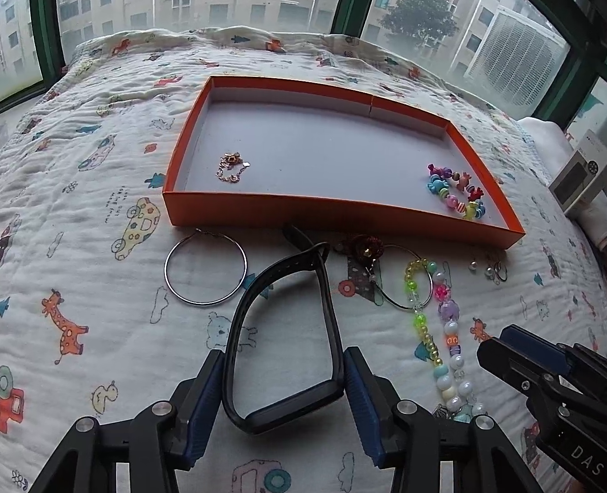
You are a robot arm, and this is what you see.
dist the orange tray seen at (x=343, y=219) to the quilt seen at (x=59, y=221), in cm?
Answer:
20.9 cm.
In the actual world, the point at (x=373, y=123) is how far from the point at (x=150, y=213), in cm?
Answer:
25.6 cm.
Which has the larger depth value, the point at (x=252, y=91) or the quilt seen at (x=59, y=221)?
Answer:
The point at (x=252, y=91).
